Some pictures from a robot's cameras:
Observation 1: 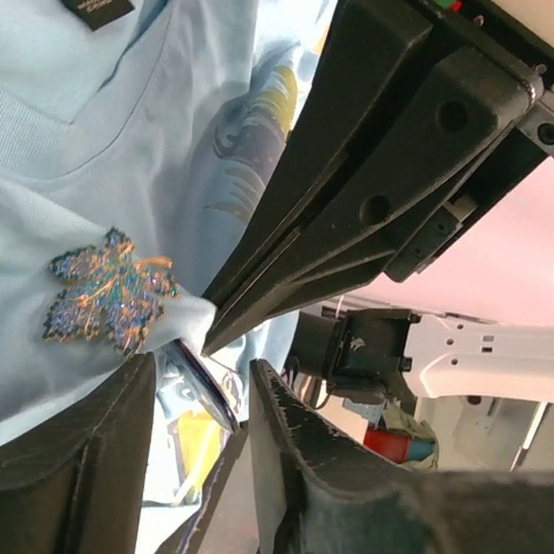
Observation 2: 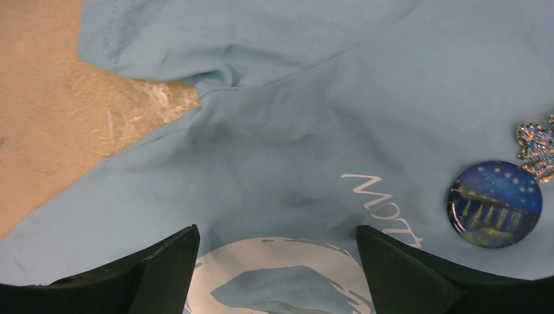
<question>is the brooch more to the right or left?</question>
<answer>right</answer>
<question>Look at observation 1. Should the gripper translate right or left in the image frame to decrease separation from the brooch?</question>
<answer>left</answer>
